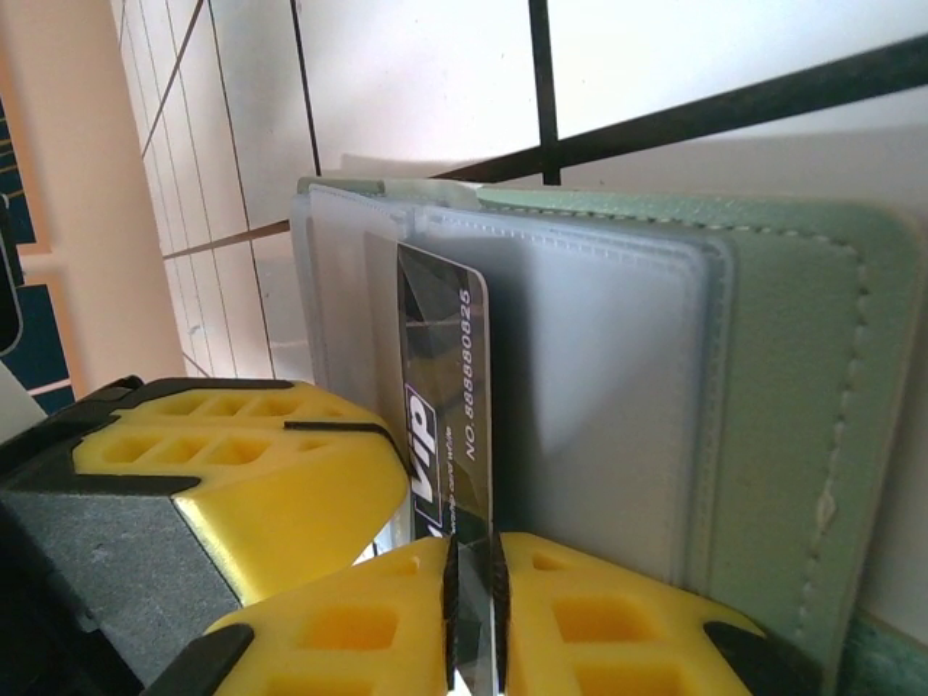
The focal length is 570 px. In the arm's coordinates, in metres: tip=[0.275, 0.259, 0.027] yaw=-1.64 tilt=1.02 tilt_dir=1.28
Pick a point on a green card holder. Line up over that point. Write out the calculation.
Green card holder: at (783, 406)
Going straight down, the gripper lands at: (477, 565)
Offset right in the picture ≈ 0.040 m
Offset up in the picture ≈ 0.038 m
Picture right, in the arm's axes = (cos(yaw), sin(yaw)) = (cos(-1.64), sin(-1.64)) = (-0.069, -0.998)
Picture up, in the arm's axes = (-sin(yaw), cos(yaw)) = (0.998, -0.069)
Move = offset right × picture right + offset up × picture up = 0.040 × (-0.069, -0.998) + 0.038 × (0.998, -0.069) = (0.035, -0.043) m
New position = tip + move = (0.275, 0.259) + (0.035, -0.043) = (0.310, 0.216) m
Length of the move = √(0.035² + (-0.043)²) = 0.055 m
Already lined up (within 0.02 m)? 0.055 ≥ 0.02, so no
